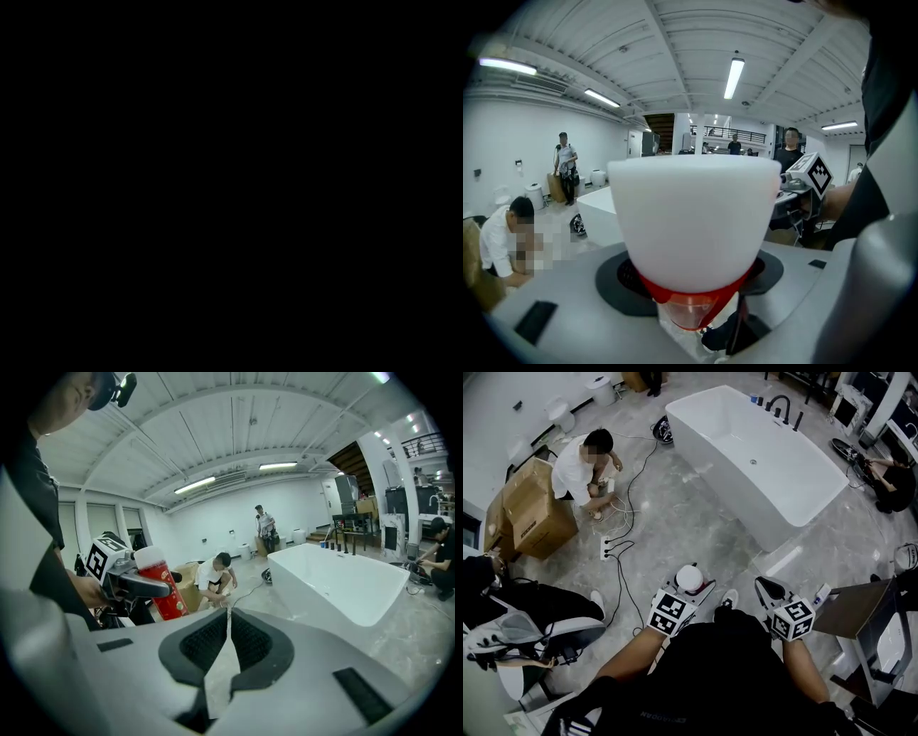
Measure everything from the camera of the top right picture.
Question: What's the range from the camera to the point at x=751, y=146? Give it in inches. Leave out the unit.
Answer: 308.8

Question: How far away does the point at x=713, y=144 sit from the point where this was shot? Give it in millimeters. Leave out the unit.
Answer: 8279

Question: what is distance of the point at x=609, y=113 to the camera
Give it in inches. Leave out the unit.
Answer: 117.5

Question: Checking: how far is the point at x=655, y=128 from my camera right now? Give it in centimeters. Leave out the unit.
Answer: 445.5

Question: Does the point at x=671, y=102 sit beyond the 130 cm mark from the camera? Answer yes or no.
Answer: Yes.

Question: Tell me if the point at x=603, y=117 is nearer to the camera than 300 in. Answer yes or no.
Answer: Yes.

